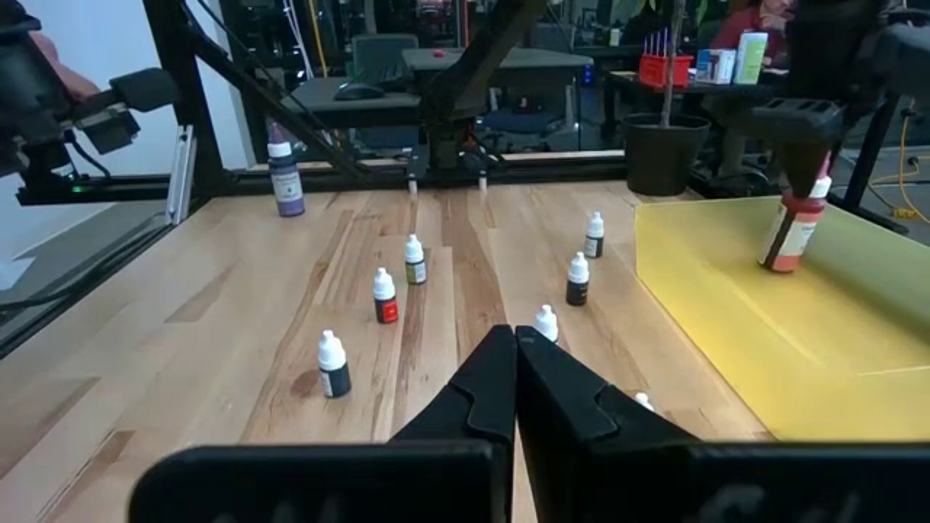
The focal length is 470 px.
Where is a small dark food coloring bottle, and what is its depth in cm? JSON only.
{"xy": [334, 368], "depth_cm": 31.9}
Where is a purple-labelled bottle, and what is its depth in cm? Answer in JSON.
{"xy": [282, 164], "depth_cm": 61.3}
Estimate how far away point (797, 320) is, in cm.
39.2
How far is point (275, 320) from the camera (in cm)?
41.7
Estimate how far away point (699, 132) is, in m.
0.65
